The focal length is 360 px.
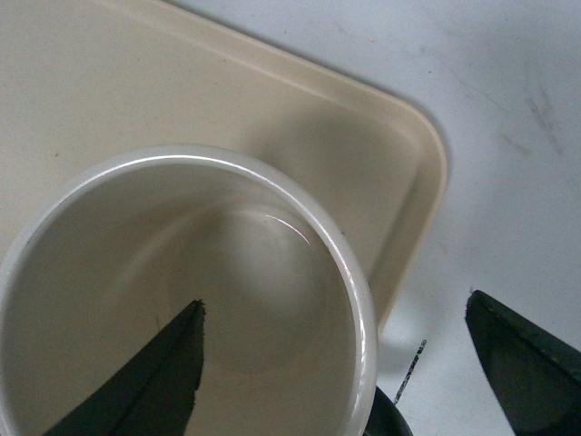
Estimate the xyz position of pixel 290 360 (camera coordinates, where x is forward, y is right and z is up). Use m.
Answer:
(0.168, 0.000, -0.064)

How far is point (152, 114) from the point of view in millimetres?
184

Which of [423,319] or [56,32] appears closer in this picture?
[423,319]

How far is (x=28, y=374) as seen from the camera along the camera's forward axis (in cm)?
9.3

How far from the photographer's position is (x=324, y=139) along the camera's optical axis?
0.580 ft

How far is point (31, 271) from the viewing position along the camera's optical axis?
9.2 centimetres

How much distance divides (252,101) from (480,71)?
112mm

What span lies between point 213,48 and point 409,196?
123mm

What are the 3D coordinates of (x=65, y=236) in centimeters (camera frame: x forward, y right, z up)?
(9.7, -6.1, -0.4)

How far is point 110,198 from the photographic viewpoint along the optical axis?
10.0 cm

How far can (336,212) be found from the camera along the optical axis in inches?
6.83

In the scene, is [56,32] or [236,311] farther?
[56,32]

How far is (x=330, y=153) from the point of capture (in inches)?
6.93

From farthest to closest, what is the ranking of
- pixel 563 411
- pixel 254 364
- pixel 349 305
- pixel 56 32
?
pixel 56 32
pixel 254 364
pixel 349 305
pixel 563 411

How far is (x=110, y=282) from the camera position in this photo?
126mm

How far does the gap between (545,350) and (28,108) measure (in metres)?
0.241

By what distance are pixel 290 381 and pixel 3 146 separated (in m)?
0.191

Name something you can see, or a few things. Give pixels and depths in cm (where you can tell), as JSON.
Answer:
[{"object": "mug", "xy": [182, 264], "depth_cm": 16.9}, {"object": "handle", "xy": [383, 421]}, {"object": "plate", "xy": [273, 90], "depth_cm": 18.0}]
